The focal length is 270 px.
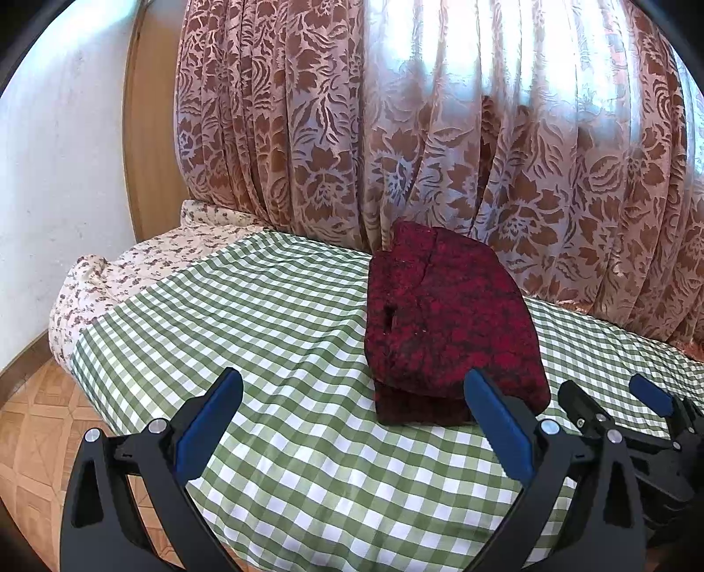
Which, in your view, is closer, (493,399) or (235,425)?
(493,399)

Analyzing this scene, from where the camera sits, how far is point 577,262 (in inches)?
17.35

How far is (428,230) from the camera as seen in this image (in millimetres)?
360

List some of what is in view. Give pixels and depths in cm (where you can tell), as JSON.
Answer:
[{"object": "brown floral curtain", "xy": [440, 132], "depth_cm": 39.7}, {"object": "white wall", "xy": [53, 176]}, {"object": "floral quilt", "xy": [145, 264], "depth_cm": 54.9}, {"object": "green checked cloth", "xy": [282, 335], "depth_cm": 38.0}, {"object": "dark red patterned garment", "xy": [445, 326], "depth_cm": 24.7}]

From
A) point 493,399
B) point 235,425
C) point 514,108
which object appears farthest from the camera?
point 514,108

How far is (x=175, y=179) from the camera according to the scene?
0.996 metres

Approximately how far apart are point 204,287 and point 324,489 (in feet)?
1.433

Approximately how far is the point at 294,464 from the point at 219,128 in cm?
80.4

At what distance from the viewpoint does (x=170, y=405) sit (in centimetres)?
23.9

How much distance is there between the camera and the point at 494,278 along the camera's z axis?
302 millimetres

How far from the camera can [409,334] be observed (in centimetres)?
21.8

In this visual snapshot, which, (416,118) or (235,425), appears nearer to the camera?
(235,425)

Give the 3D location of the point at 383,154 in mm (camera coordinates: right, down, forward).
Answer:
(61, -265, 462)

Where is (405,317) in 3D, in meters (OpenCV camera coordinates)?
(0.048, 0.020, 0.236)

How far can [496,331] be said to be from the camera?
0.246 metres

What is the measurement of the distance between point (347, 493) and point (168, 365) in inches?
10.75

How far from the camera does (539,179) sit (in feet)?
1.269

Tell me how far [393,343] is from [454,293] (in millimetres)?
113
